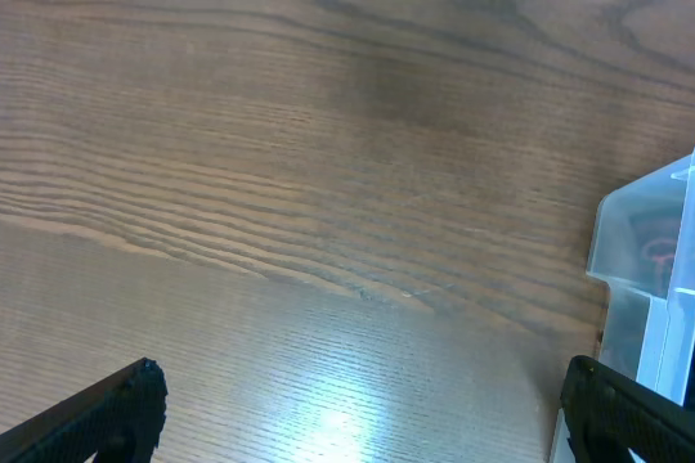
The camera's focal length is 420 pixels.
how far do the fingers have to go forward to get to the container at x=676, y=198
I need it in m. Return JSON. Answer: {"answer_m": 0.124}
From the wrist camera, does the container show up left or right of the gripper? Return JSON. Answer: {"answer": "right"}
